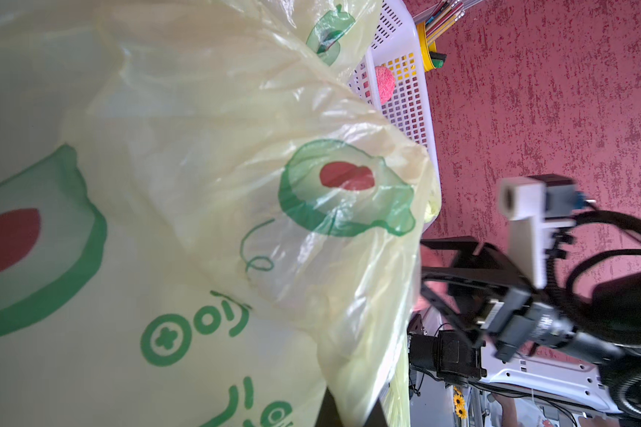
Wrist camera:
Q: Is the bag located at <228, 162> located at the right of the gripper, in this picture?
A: no
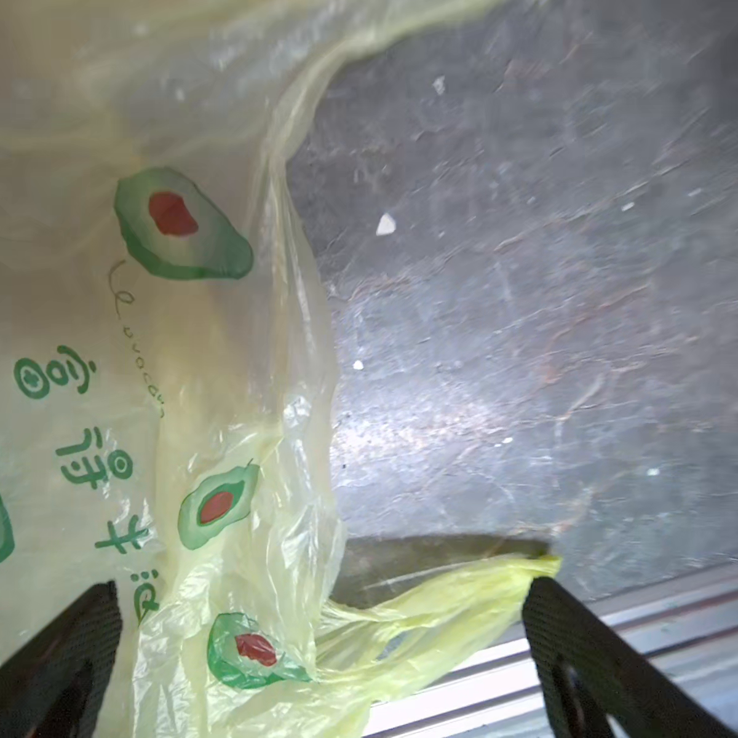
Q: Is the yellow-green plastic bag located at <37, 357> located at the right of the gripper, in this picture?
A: no
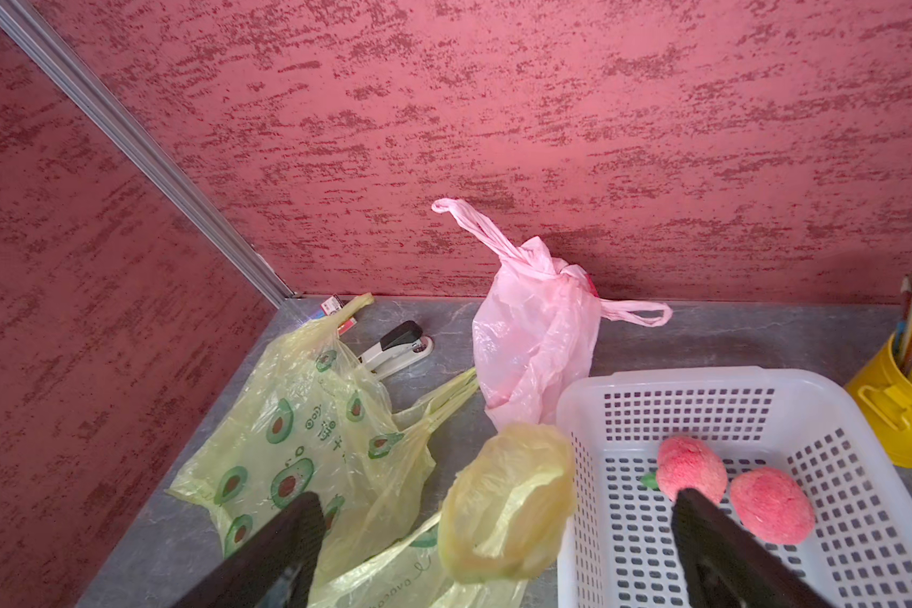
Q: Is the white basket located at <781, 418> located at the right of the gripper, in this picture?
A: yes
